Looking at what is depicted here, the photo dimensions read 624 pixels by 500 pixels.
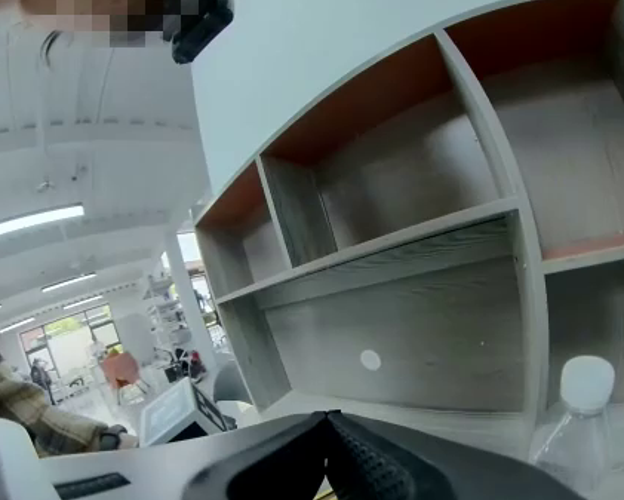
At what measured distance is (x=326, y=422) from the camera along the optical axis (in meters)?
0.083

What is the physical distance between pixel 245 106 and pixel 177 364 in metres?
3.879

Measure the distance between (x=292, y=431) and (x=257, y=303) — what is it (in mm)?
585

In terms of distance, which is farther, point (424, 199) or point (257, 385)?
point (257, 385)

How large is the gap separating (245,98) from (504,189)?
0.653m

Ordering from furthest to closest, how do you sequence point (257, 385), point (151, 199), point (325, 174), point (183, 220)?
1. point (183, 220)
2. point (151, 199)
3. point (257, 385)
4. point (325, 174)

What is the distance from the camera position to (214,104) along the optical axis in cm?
69.6

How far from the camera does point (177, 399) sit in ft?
0.507

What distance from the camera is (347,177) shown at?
1.397 feet

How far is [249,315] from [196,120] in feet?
7.602

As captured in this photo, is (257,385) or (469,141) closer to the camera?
(469,141)

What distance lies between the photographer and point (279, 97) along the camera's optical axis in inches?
19.73

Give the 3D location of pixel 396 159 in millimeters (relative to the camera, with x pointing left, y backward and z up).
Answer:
(-139, -362, 157)

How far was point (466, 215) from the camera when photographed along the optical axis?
197mm

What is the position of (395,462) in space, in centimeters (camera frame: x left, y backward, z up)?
(-2.6, -4.8, -6.6)

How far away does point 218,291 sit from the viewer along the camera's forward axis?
561mm

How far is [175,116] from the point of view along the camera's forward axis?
6.182 ft
